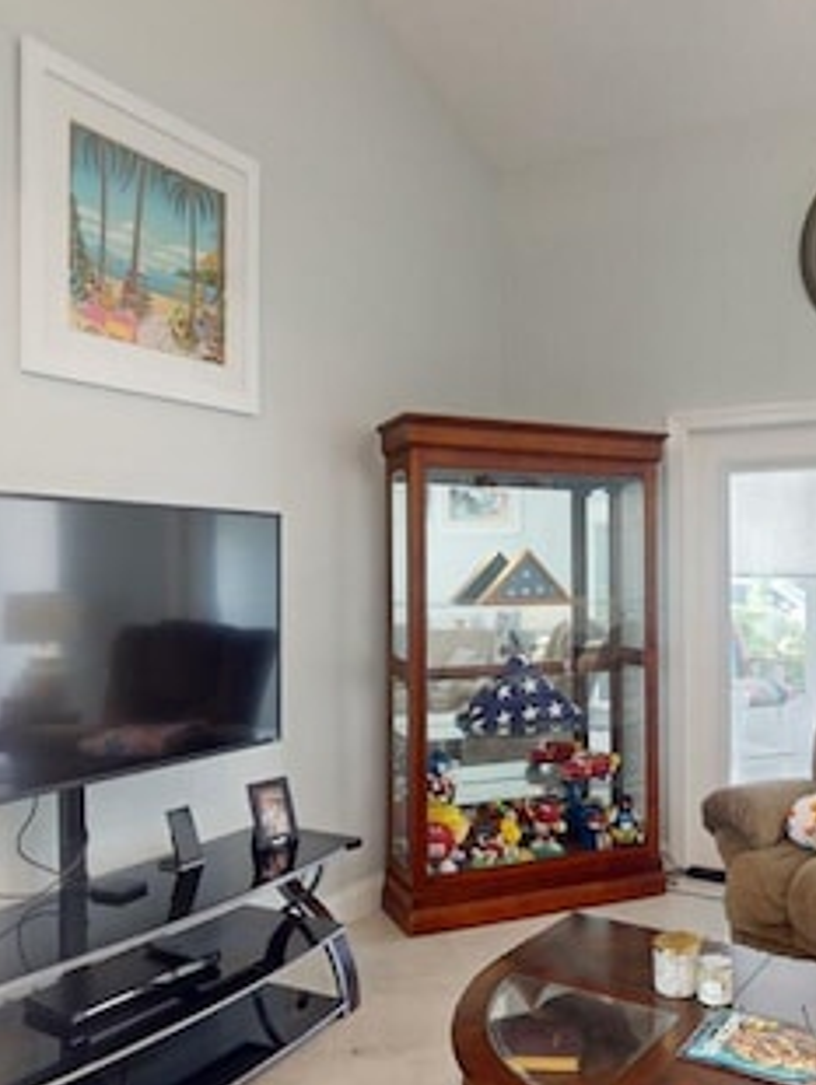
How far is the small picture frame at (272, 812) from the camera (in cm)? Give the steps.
Edges: (267, 778), (276, 846)
Real span ≈ 20.1 cm
Span in pixels = √((276 − 267)² + (846 − 778)²) = 69 px
Focal length ≈ 960 px
Distance from the camera = focal length × real span ÷ span in pixels = 960 × 20.1 ÷ 69 = 279.7 cm
